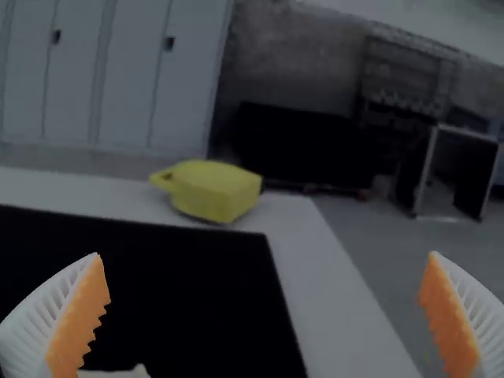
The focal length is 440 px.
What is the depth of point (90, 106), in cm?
327.0
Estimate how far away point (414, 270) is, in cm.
250.6
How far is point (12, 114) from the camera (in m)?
3.161
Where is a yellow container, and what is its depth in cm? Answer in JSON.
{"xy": [210, 190], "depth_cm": 92.8}
